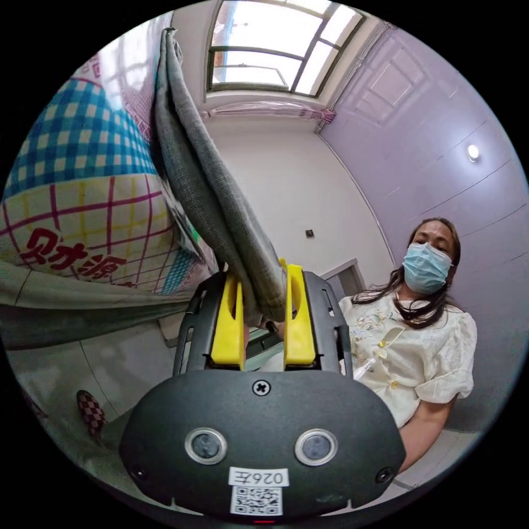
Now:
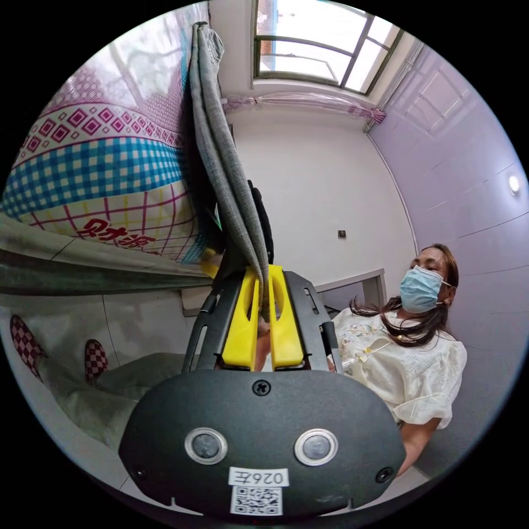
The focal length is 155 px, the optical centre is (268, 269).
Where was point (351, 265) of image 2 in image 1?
[324, 262]
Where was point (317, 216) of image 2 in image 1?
[282, 220]
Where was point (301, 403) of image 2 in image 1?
on the gripper
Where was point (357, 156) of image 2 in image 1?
[312, 157]
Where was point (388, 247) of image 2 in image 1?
[355, 238]
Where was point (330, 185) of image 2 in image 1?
[290, 188]
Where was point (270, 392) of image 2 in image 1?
on the gripper
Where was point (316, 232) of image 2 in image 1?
[284, 236]
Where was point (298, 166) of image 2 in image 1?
[256, 174]
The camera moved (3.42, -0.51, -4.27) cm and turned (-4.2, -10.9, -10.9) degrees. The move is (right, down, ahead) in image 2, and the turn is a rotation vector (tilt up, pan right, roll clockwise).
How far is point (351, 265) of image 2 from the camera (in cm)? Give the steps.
Same point in image 1: (324, 262)
Lens distortion: too large to triangulate
Depth ≈ 154.2 cm
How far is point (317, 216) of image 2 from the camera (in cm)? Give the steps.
Same point in image 1: (282, 220)
Lens distortion: small
Without the rotation = (282, 220) rotated by (4.2, 10.9, 10.9) degrees = (324, 212)
Parallax in x = 324 − 317 = 7 px, too small to triangulate
Depth ≈ 151.4 cm
